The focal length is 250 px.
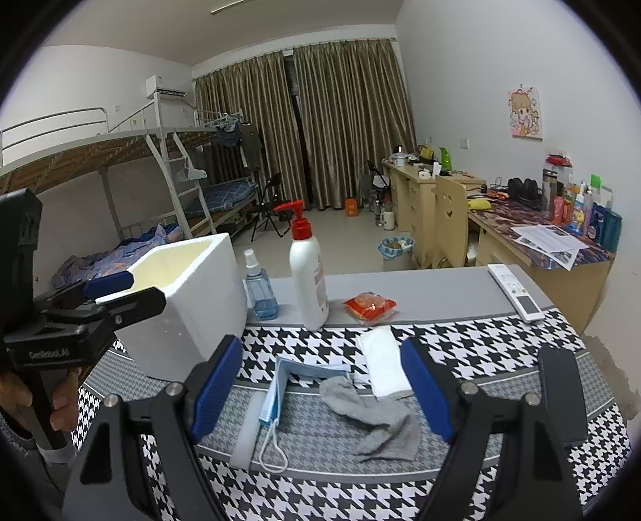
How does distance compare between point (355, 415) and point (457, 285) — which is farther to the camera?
point (457, 285)

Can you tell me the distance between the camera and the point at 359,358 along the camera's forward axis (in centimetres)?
32.4

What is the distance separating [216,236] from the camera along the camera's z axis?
36.5cm

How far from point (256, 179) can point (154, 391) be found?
380.1 cm

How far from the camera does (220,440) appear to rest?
0.225 metres

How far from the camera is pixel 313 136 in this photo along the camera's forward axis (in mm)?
3254

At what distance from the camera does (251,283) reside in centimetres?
39.3

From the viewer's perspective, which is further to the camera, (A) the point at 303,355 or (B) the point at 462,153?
(B) the point at 462,153

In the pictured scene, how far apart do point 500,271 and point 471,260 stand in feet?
1.873

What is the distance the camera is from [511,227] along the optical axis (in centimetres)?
64.6

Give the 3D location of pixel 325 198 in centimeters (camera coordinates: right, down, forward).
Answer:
(6.4, -116.8, 372.9)

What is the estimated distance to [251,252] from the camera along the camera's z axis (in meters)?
0.383

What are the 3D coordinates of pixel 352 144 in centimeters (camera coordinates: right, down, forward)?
(46.4, -190.4, 327.5)

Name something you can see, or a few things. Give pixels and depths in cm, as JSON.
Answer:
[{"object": "houndstooth-patterned tablecloth", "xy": [501, 345], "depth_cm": 28.3}, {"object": "white foam box", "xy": [192, 305], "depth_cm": 25.4}, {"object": "crumpled grey sock", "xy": [377, 417], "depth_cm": 19.3}, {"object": "folded blue face mask", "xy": [274, 392], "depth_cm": 26.3}, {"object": "folded white cloth", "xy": [383, 363], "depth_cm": 28.9}]

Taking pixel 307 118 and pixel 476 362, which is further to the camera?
pixel 307 118

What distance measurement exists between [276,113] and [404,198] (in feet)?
7.768

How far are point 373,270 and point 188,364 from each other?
1.842 m

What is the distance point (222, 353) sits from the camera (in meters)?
0.096
